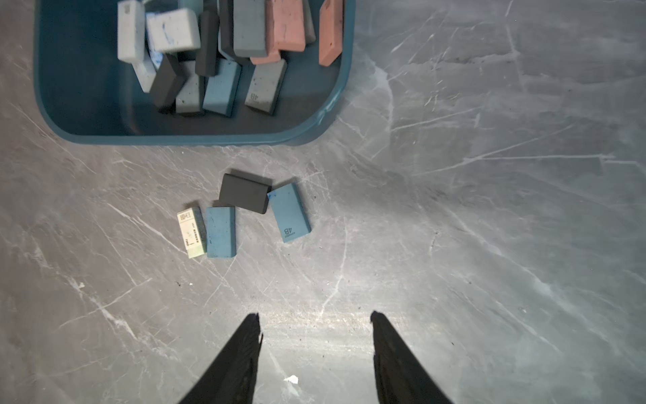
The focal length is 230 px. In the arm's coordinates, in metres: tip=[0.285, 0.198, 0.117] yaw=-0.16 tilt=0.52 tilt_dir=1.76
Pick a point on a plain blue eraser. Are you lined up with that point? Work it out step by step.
Plain blue eraser: pixel (220, 232)
Spot straight below the gripper: (340, 261)
Offset right in the picture ~ -0.109 m
Offset up in the picture ~ 0.022 m
Picture right, in the arm's axes = (cos(yaw), sin(yaw)) = (cos(-0.16), sin(-0.16)) = (0.987, -0.159)
Picture up, in the arm's axes = (-sin(yaw), cos(yaw)) = (0.159, 0.987)
Move = offset right * picture right + offset up * picture up = -0.109 * (0.987, -0.159) + 0.022 * (0.159, 0.987) = (-0.104, 0.039) m
Goal = tip + move = (0.285, 0.198) + (-0.104, 0.039) = (0.181, 0.237) m
Distance to move = sqrt((-0.104)**2 + 0.039**2) = 0.111 m
Lined up (within 0.02 m)? 0.111 >= 0.02, so no
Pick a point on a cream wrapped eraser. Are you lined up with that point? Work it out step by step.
Cream wrapped eraser: pixel (191, 232)
Spot straight below the gripper: (340, 261)
Offset right in the picture ~ -0.138 m
Offset up in the picture ~ 0.021 m
Picture right, in the arm's axes = (cos(yaw), sin(yaw)) = (cos(-0.16), sin(-0.16)) = (0.987, -0.159)
Picture up, in the arm's axes = (-sin(yaw), cos(yaw)) = (0.159, 0.987)
Move = offset right * picture right + offset up * picture up = -0.138 * (0.987, -0.159) + 0.021 * (0.159, 0.987) = (-0.133, 0.043) m
Goal = tip + move = (0.285, 0.198) + (-0.133, 0.043) = (0.152, 0.241) m
Distance to move = sqrt((-0.133)**2 + 0.043**2) = 0.140 m
Lined up (within 0.02 m)? 0.140 >= 0.02, so no
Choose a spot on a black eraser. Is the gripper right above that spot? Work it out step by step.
Black eraser: pixel (243, 194)
Spot straight below the gripper: (340, 261)
Offset right in the picture ~ -0.087 m
Offset up in the picture ~ 0.056 m
Picture right, in the arm's axes = (cos(yaw), sin(yaw)) = (cos(-0.16), sin(-0.16)) = (0.987, -0.159)
Picture up, in the arm's axes = (-sin(yaw), cos(yaw)) = (0.159, 0.987)
Move = offset right * picture right + offset up * picture up = -0.087 * (0.987, -0.159) + 0.056 * (0.159, 0.987) = (-0.077, 0.069) m
Goal = tip + move = (0.285, 0.198) + (-0.077, 0.069) = (0.208, 0.267) m
Distance to move = sqrt((-0.077)**2 + 0.069**2) = 0.103 m
Lined up (within 0.02 m)? 0.103 >= 0.02, so no
